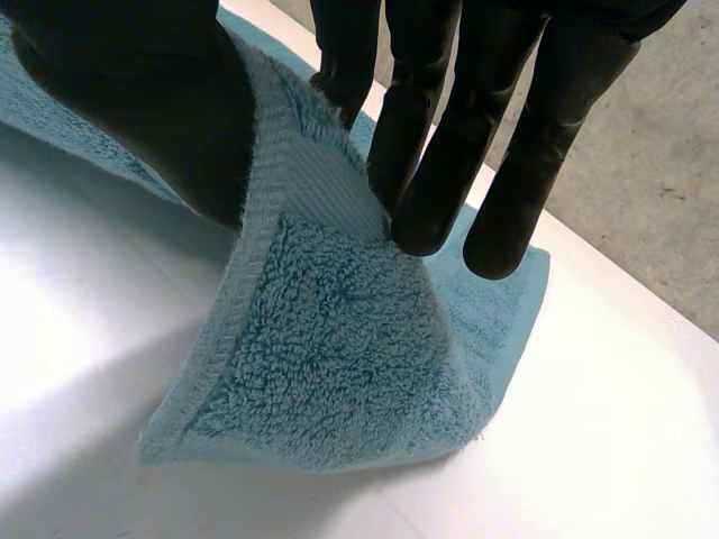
Q: Any idea how far the surface at (675, 515) is from the surface at (311, 30)? Use a full sentence.
A: In the real scene, the surface at (675, 515) and the surface at (311, 30) are separated by 28.9 inches, point to point.
Q: Taking depth into account, what's the distance between the surface at (373, 104) and the surface at (592, 225)? Use a full sentence.
A: The surface at (373, 104) and the surface at (592, 225) sit about 13.2 inches from each other.
Q: I'd like the distance from the camera to the surface at (592, 225). Use a full sentence.
A: Judging by eye, the surface at (592, 225) is 23.5 inches from the camera.
Q: depth check: the surface at (675, 515) vs the surface at (689, 133), which is farther
Use a full sentence.
A: Between the surface at (675, 515) and the surface at (689, 133), the more distant from the lens is the surface at (689, 133).
Q: distance from camera to the surface at (373, 104)? Use a full sentence.
A: Along the camera's viewing axis, the surface at (373, 104) is 22.8 inches out.
Q: How far back from the lens is the surface at (683, 56)? Use a full sentence.
A: The z-distance from the camera to the surface at (683, 56) is 19.6 inches.
